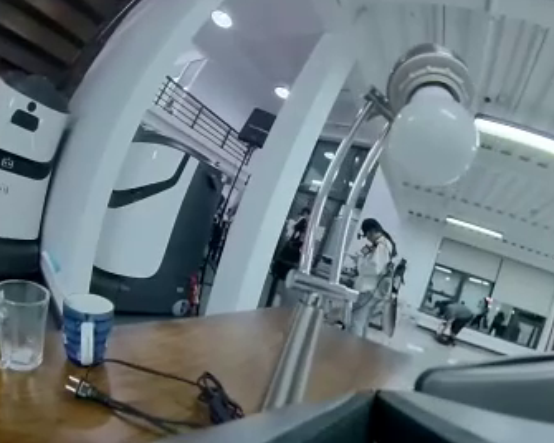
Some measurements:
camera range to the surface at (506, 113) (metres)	1.55
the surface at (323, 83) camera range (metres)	1.58
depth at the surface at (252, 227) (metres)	1.55
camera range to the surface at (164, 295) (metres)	1.54
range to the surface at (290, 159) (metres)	1.56
